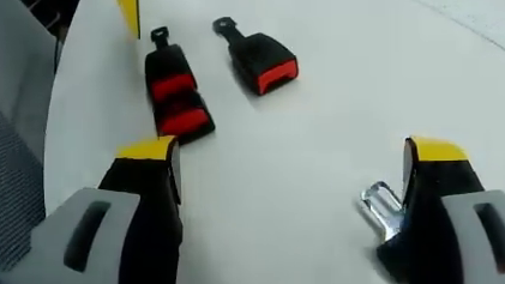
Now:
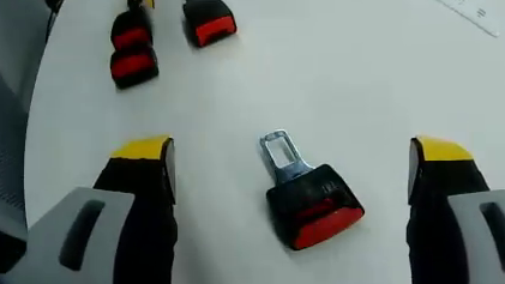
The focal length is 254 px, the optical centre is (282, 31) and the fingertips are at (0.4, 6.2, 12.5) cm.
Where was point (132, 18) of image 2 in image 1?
[166, 58]
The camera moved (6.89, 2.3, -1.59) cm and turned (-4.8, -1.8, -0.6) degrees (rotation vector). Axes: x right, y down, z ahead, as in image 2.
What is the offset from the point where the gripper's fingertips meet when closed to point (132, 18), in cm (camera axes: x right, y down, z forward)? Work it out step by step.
Match in image 1: (166, 58)
Lens distortion: too large to triangulate
Estimated depth ≈ 26.7 cm
Right of the camera ≈ -18.0 cm
Down from the camera ≈ -1.6 cm
Offset = (right, down, depth) - fingertips = (-18.0, -1.6, 26.7) - (0.4, 6.2, 12.5) = (-18.4, -7.8, 14.2) cm
If I closed now, would that point be between the fingertips? no
